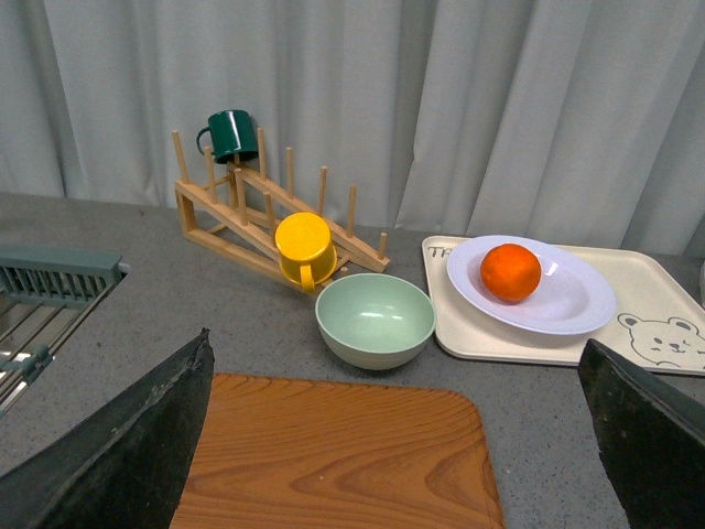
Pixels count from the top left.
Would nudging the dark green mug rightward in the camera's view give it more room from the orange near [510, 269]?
No.
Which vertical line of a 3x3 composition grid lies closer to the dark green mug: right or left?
Left.
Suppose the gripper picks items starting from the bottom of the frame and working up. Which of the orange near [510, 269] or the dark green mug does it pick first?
The orange.
